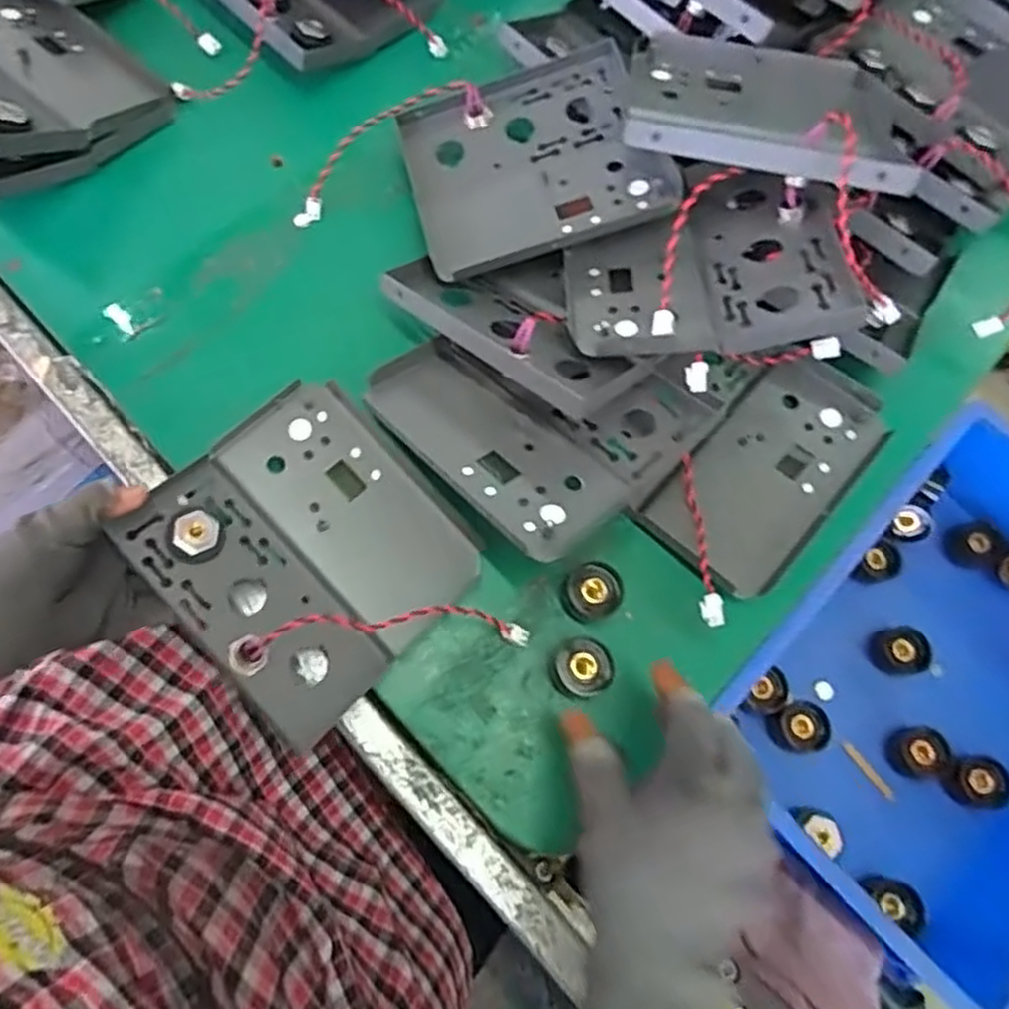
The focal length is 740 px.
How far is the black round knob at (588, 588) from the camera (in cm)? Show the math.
Edge pixels: (560, 591), (623, 591)
True size ~ 3.5 cm
Size in pixels = 623 - 560 = 63 px
Depth = focal length * true size / size in pixels = 740 * 3.5 / 63 = 41.1 cm
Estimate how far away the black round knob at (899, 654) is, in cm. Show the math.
Edge pixels: (866, 650), (932, 650)
True size ~ 4.4 cm
Size in pixels = 932 - 866 = 66 px
Depth = focal length * true size / size in pixels = 740 * 4.4 / 66 = 49.3 cm
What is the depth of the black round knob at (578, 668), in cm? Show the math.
Edge pixels: (550, 668), (613, 668)
True size ~ 3.4 cm
Size in pixels = 613 - 550 = 63 px
Depth = focal length * true size / size in pixels = 740 * 3.4 / 63 = 39.9 cm
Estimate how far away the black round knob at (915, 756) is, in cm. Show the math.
Edge pixels: (886, 754), (953, 754)
True size ~ 4.2 cm
Size in pixels = 953 - 886 = 67 px
Depth = focal length * true size / size in pixels = 740 * 4.2 / 67 = 46.4 cm
